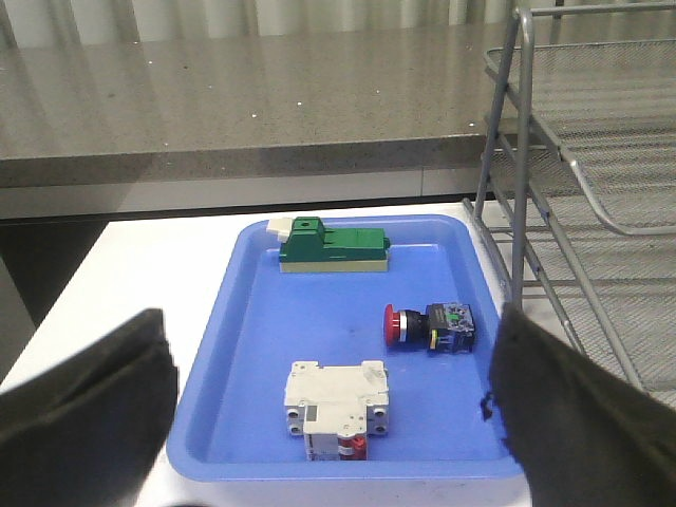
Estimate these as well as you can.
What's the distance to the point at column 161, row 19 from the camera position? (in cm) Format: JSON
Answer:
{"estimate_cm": 110.6}
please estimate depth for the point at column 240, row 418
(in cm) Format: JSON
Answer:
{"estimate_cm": 41.1}
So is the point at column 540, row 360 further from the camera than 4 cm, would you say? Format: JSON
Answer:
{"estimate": true}
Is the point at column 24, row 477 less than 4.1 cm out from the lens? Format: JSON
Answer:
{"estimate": false}
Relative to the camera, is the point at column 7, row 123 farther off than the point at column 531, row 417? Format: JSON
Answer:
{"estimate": true}
